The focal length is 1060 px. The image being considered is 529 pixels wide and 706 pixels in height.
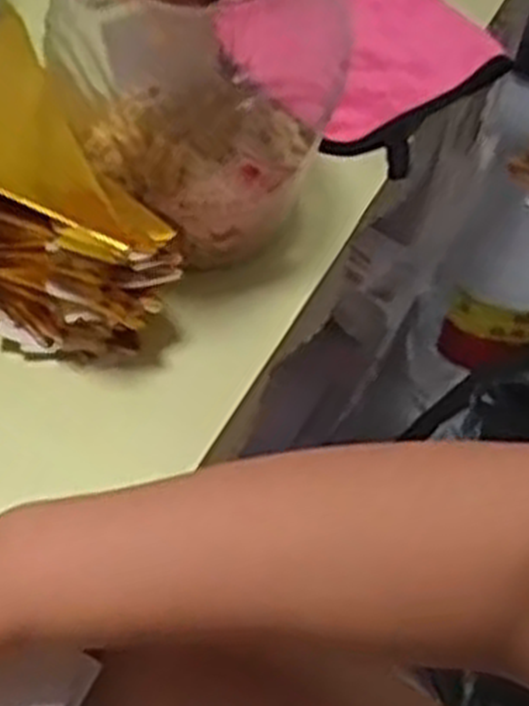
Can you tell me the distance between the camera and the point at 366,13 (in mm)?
718

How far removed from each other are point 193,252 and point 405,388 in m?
0.58

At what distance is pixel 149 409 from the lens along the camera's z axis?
0.55 meters

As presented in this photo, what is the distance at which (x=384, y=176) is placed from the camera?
0.66 m

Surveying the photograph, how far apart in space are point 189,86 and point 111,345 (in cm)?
16.0

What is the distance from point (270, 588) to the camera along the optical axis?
0.37 m

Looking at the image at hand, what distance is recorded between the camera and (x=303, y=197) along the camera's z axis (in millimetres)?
615

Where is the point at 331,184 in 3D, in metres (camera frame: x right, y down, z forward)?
(0.038, -0.098, 0.637)

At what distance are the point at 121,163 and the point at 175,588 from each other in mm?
228

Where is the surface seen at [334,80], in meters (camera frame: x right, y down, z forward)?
(0.034, -0.135, 0.548)

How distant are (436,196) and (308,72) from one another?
587mm

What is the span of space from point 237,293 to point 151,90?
5.06 inches

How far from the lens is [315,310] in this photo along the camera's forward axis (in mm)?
634

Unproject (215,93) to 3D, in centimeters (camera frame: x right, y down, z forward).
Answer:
(-2.8, -14.3, 60.0)

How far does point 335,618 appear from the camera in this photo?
0.37 meters

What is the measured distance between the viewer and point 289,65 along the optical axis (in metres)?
0.56

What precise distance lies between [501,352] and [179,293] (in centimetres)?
55.3

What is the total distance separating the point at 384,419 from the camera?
1.14m
